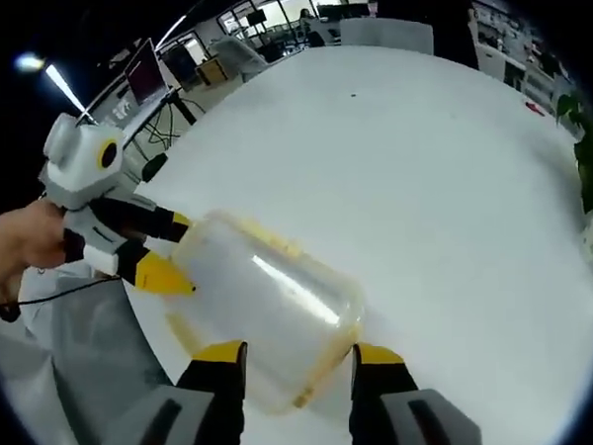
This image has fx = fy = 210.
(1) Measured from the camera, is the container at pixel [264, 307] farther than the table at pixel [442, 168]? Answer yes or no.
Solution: no
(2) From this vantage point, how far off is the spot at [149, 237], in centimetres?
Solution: 34.0 centimetres
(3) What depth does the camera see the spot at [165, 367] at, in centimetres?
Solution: 19.3 centimetres
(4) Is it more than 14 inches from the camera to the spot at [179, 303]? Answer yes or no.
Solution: no
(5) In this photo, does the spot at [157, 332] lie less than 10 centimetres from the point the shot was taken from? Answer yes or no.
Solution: no
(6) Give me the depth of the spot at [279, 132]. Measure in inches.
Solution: 14.6 inches
